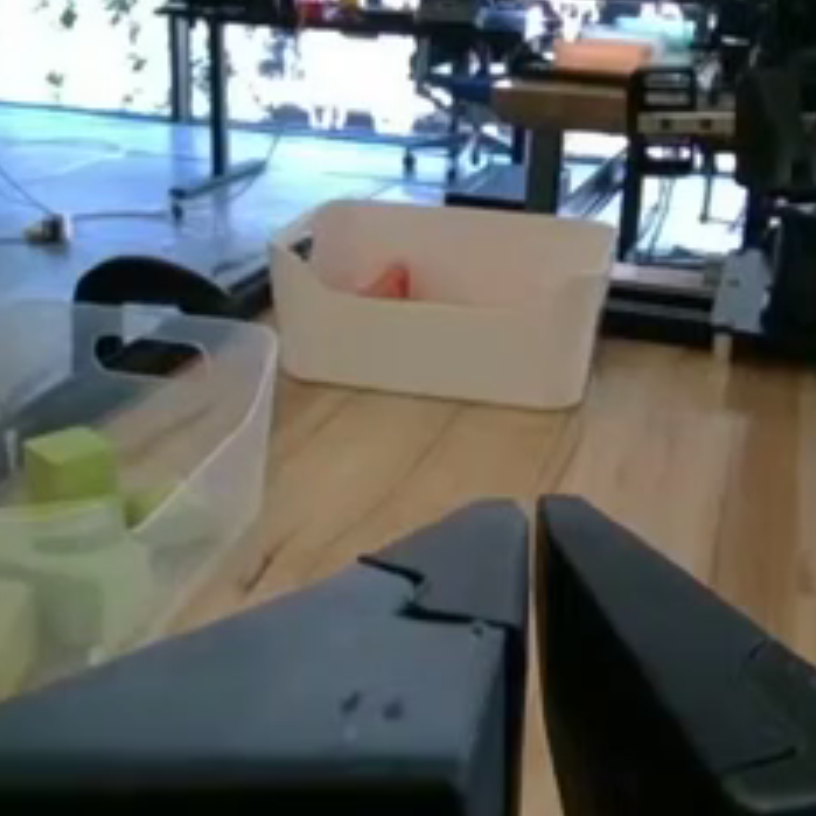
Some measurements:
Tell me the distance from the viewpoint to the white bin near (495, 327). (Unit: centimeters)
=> 62.3 centimeters.
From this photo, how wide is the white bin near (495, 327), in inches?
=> 7.2 inches.
